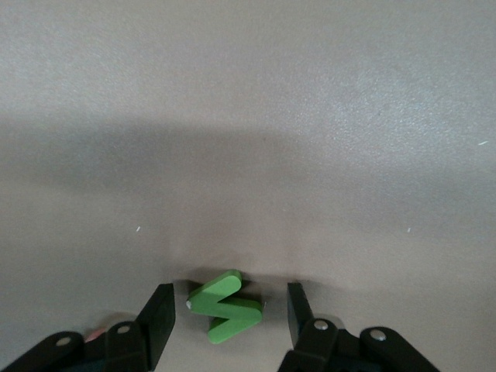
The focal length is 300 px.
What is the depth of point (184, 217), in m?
0.153
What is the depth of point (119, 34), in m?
0.140
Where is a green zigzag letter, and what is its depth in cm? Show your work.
Position in the image: (238, 314)
Edges: (210, 282), (240, 331)
Size in the image = √((240 − 210)² + (331 − 282)²) = 57 px
True size ≈ 3.0 cm
Depth = focal length × true size ÷ size in the image = 300 × 3.0 ÷ 57 = 15.8 cm
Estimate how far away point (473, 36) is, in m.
0.134
